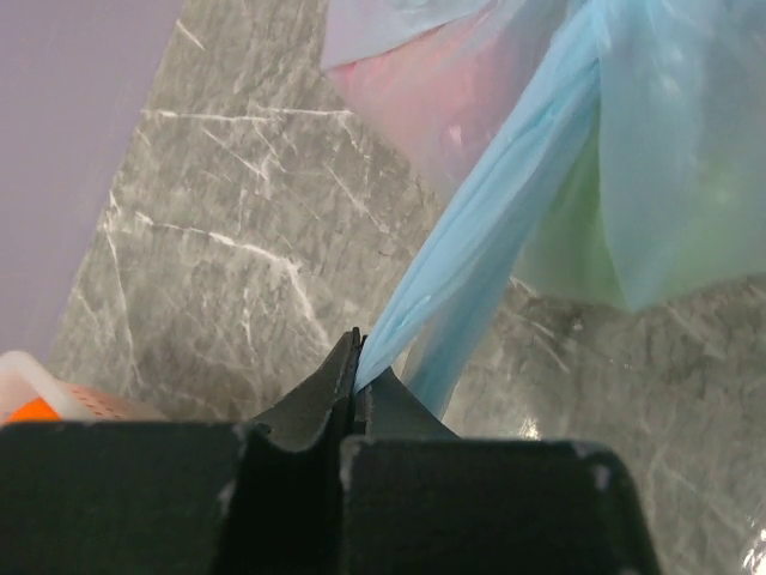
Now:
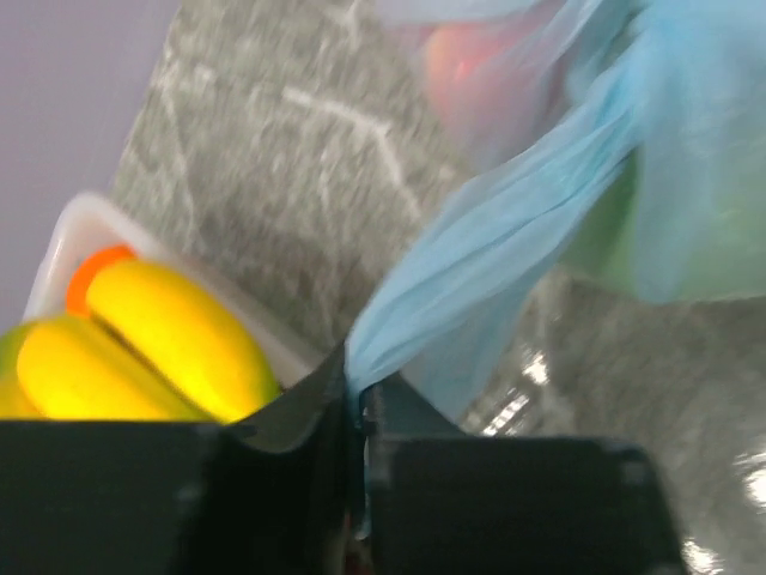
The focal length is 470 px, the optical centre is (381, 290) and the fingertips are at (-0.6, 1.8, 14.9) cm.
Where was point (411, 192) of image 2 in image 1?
[321, 325]
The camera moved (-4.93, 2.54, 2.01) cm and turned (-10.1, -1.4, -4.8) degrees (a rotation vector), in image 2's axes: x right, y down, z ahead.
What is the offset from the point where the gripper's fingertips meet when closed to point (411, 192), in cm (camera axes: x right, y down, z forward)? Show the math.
Same point in image 1: (321, 325)
Lens distortion: small
Without the rotation = (321, 325) rotated by (10.1, 1.4, 4.8) degrees = (333, 237)
Parallax in x = 333 − 411 = -78 px
Pixels from centre = 333 − 381 = -48 px
Depth = (focal length × move right − pixels from centre × move ahead) / parallax = (470 × (-4.93) − (-48) × 2.01) / (-78) = (-2317.1 − (-96.48)) / (-78) = -2220.62 / (-78) = 28.5 cm
Right of the camera = (x − centre x) × depth / focal length = (411 − 381) × 28.5 / 470 = 1.8 cm
Down from the camera = (y − centre y) × depth / focal length = (192 − 290) × 28.5 / 470 = -5.9 cm
From the fingertips = (right, down, depth) − fingertips = (1.8, -5.9, 28.5) − (-0.6, 1.8, 14.9) = (2.4, -7.7, 13.6) cm
Between the fingers? no
